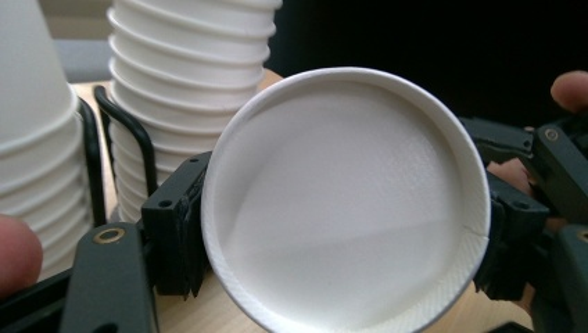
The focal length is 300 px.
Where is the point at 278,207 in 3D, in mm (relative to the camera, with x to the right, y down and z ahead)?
(-4, 11, 84)

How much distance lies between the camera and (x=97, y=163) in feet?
0.473

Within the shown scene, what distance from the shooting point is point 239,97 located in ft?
0.559

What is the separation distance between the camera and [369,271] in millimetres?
83

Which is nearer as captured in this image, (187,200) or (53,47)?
(187,200)

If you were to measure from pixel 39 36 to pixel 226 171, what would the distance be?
99 mm

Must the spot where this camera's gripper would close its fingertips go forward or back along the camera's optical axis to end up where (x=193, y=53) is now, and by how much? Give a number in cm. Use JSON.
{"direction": "forward", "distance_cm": 3.0}

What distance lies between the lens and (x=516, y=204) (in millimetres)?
77

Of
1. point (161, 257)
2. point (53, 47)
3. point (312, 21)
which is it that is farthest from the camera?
point (312, 21)

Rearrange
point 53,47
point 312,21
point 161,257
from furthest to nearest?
point 312,21 > point 53,47 > point 161,257

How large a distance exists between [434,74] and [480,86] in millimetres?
150

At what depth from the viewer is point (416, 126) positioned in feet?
0.271

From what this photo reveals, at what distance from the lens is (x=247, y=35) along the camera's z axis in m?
0.149

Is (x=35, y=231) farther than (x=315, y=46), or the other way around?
(x=315, y=46)

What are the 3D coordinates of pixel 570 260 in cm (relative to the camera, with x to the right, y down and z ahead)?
(5.6, 1.9, 6.0)

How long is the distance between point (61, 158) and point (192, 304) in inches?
5.43

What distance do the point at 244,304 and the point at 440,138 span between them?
0.069 meters

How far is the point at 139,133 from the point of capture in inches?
6.26

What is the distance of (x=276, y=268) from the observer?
0.084 metres

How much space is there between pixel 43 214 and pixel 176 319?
11.7 cm

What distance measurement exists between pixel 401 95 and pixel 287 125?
3.1cm

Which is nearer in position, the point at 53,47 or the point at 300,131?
the point at 300,131

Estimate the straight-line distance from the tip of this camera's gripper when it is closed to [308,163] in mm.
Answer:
28

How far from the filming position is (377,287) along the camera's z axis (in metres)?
0.082

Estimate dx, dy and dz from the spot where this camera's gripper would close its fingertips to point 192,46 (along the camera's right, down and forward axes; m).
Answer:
(-0.058, -0.058, 0.030)

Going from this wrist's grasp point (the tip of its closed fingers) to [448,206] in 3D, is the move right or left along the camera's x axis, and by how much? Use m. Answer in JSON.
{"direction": "right", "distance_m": 0.033}

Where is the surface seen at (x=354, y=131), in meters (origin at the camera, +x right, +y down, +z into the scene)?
(0.017, -0.010, 0.084)
